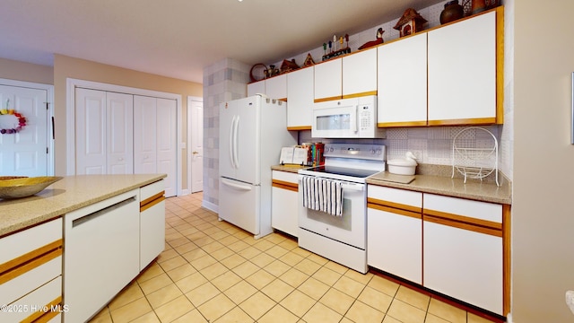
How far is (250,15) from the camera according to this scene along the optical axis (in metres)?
2.25

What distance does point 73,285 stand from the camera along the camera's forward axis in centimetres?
122

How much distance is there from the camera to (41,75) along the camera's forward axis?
3.68m

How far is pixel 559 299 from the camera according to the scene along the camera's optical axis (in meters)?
1.17

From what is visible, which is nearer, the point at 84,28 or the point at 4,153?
the point at 84,28

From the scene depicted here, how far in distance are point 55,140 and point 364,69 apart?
175 inches

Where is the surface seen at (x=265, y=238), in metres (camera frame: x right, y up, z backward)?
(-0.26, -0.96, -2.71)

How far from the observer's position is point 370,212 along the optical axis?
1.90 m

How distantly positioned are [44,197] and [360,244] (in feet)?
7.46

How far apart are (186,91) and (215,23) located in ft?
8.89

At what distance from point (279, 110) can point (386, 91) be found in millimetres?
1318

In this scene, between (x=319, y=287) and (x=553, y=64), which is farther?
(x=319, y=287)

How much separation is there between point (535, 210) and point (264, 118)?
2.36 m

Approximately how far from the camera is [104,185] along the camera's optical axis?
1674 millimetres

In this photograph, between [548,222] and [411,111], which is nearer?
[548,222]

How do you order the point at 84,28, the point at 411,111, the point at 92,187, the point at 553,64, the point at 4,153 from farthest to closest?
1. the point at 4,153
2. the point at 84,28
3. the point at 411,111
4. the point at 92,187
5. the point at 553,64

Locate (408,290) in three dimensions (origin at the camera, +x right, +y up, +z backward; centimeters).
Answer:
(97, -103, -174)

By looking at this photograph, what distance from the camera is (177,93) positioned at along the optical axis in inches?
180

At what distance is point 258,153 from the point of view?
2629mm

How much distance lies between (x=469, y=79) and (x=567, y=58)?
52 centimetres

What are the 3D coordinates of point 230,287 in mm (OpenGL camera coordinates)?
(-466, -1032, -1773)

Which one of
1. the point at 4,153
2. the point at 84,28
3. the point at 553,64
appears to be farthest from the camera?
the point at 4,153

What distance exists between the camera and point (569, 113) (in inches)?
44.4
